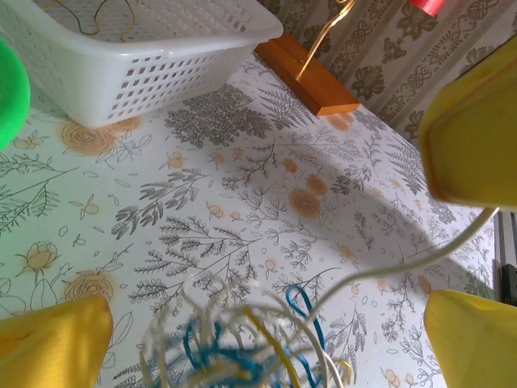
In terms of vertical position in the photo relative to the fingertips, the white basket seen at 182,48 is further up.
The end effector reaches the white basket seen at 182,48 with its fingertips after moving 0.060 m to the left, 0.068 m up and 0.181 m forward.
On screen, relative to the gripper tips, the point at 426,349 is lower.
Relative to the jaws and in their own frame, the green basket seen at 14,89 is 0.120 m to the left, 0.052 m up and 0.086 m forward.
